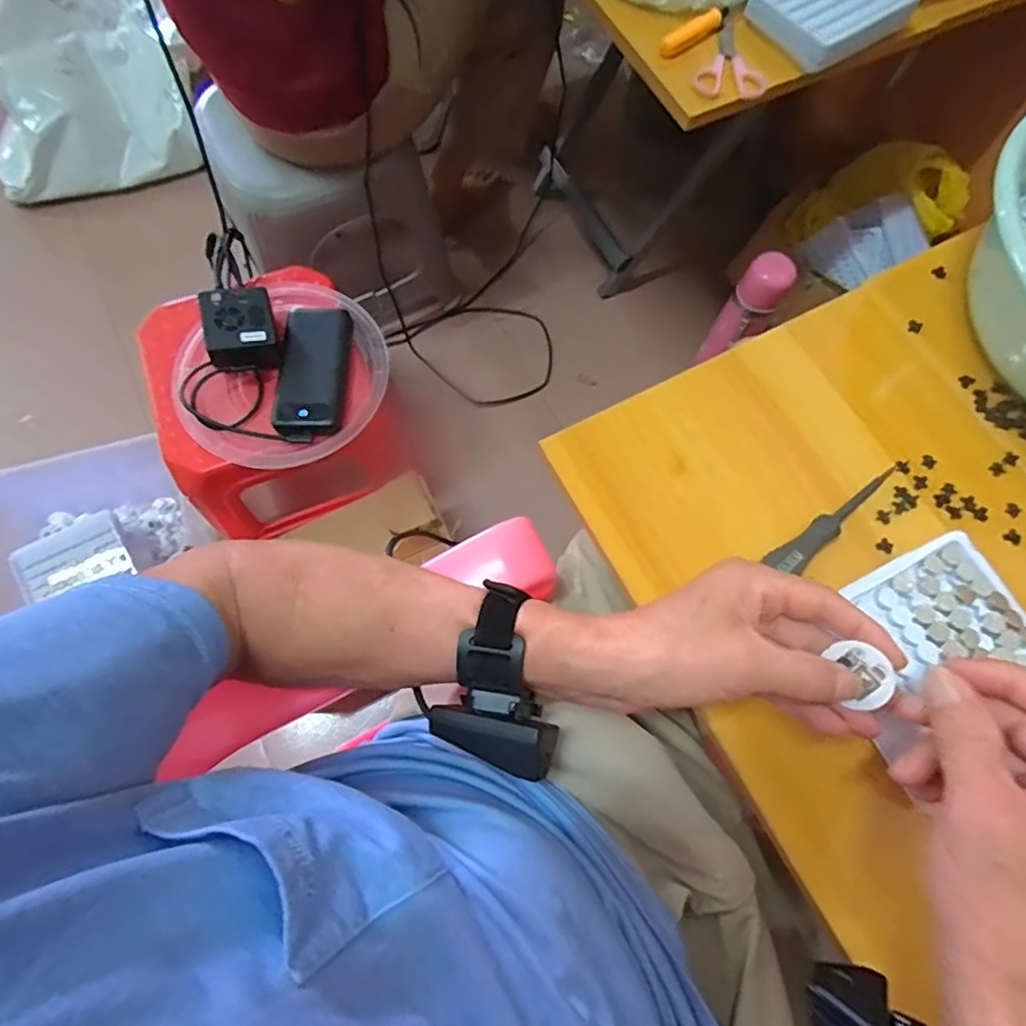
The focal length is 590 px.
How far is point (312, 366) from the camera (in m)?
0.66
